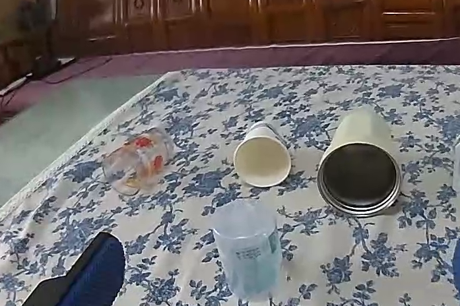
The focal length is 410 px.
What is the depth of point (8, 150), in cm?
73.8
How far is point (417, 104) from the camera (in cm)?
69.2
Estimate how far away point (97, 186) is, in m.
0.567
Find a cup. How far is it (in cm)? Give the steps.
Location: (250, 256)
Edge pixels: (218, 253), (281, 245)
Apparent size = √((281 − 218)² + (253 − 245)²) = 64 px
Actual size ≈ 5.5 cm
Depth = focal length × actual size ÷ apparent size = 410 × 5.5 ÷ 64 = 35.2 cm
